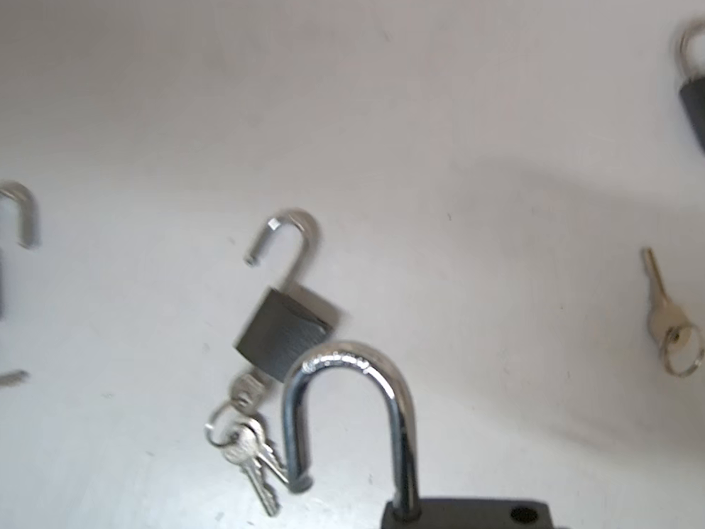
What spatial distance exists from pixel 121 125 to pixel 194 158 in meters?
0.04

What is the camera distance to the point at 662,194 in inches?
6.95

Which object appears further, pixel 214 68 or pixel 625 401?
pixel 214 68

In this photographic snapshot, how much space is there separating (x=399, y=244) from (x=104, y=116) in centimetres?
15.6

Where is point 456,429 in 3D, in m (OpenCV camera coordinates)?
(0.044, 0.064, 0.190)

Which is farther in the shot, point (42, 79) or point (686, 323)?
point (42, 79)

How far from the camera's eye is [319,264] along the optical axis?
0.22 m

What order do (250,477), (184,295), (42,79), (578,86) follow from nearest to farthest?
1. (578,86)
2. (250,477)
3. (184,295)
4. (42,79)

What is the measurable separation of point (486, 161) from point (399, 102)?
0.157 feet

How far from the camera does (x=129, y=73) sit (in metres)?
0.27

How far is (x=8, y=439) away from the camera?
254 millimetres

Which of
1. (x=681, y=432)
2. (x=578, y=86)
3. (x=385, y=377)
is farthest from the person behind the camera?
(x=578, y=86)

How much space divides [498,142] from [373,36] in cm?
7.6

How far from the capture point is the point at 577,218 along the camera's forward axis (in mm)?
186

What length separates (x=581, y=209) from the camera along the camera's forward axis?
0.19 metres

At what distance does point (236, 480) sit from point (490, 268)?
0.450 feet

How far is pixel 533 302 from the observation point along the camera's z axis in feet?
0.61

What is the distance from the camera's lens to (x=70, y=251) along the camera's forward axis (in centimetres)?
26.0

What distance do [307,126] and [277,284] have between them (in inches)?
2.70

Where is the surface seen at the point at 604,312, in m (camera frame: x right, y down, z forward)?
(0.103, 0.018, 0.177)

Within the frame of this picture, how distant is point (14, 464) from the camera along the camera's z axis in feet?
0.82

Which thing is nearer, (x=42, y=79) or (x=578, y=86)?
(x=578, y=86)

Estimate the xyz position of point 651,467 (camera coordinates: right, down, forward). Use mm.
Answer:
(117, 75, 163)
